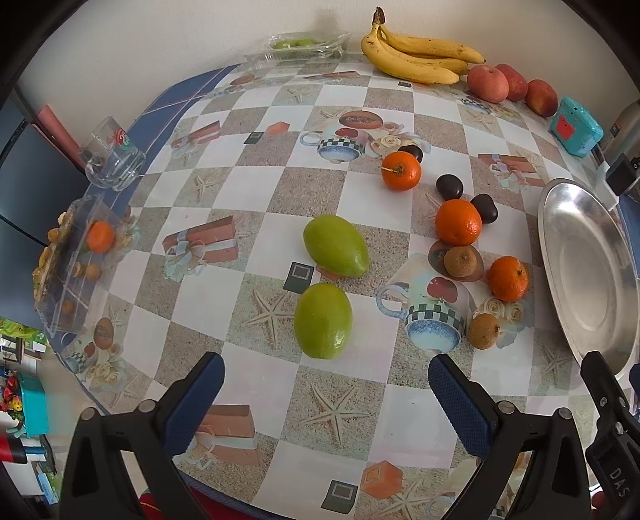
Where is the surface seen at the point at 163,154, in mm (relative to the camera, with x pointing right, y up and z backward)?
(-258, 204, -294)

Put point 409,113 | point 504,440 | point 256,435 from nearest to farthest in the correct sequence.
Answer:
point 504,440, point 256,435, point 409,113

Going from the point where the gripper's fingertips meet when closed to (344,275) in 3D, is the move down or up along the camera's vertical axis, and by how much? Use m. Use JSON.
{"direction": "up", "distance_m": 0.039}

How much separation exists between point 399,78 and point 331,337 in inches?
16.00

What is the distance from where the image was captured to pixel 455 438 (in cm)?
14.2

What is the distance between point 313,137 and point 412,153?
118 millimetres

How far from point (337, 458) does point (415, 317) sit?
0.403ft

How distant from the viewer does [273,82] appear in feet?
1.026

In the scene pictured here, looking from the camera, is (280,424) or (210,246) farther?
(210,246)

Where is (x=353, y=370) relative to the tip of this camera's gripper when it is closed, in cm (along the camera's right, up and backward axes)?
(2.1, -3.0, -4.2)

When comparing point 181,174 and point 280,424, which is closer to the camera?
point 280,424

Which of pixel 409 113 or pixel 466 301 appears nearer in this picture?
pixel 466 301

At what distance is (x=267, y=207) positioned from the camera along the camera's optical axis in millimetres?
227

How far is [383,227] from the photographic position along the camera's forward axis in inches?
8.09

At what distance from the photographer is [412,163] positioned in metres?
0.186

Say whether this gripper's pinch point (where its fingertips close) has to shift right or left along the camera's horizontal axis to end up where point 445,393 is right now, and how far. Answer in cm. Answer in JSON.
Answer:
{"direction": "right", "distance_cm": 5.2}

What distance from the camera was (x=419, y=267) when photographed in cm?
19.0

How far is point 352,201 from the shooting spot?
0.217 metres

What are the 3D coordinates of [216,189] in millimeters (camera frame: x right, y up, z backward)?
(-122, 105, -246)

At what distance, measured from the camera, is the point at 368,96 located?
26.8 centimetres

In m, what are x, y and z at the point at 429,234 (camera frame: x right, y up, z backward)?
(0.092, 0.041, -0.199)

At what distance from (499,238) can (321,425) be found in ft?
0.738

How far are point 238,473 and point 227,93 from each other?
542mm

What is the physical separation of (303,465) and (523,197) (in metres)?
0.339

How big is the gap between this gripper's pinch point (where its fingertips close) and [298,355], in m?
0.058

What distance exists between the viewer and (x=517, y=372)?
0.150 meters

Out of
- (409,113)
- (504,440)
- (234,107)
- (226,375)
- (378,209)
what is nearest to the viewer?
(504,440)
